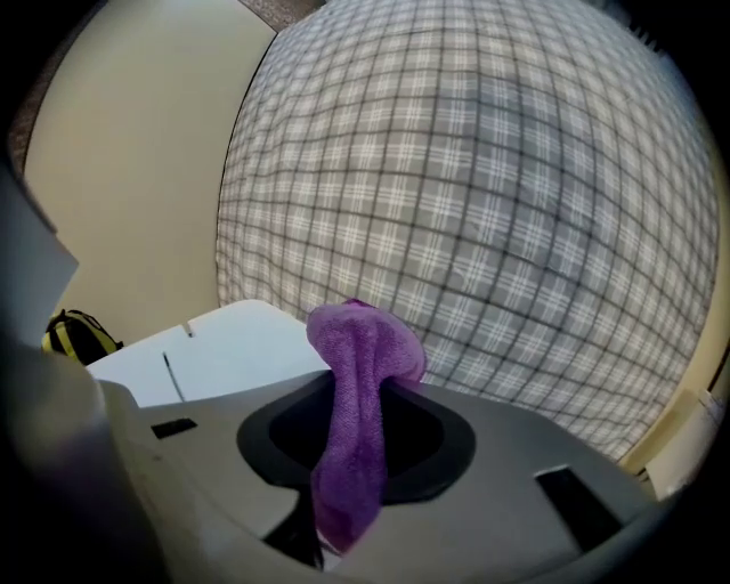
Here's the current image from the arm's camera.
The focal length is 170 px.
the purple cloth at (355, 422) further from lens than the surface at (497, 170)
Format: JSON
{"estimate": false}
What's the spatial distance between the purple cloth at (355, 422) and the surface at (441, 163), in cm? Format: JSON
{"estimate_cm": 34.4}
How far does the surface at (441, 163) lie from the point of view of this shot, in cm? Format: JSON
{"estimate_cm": 22.9}
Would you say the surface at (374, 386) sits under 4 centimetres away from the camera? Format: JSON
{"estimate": false}
